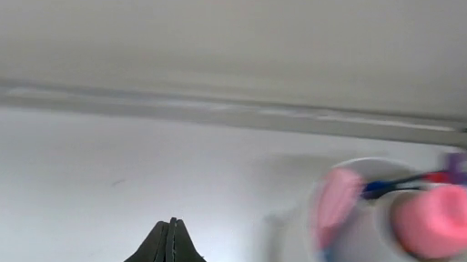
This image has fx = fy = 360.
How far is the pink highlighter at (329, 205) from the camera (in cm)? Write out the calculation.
Actual size ~ 2.5 cm
Endpoints: (318, 200), (348, 215)
Size in pixels = sqrt((348 - 318)**2 + (215 - 200)**2) = 34 px
Depth = focal length * actual size / size in pixels = 360 * 2.5 / 34 = 26.5 cm
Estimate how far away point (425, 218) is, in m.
0.23
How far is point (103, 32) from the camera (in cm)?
36.3
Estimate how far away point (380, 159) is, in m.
0.31
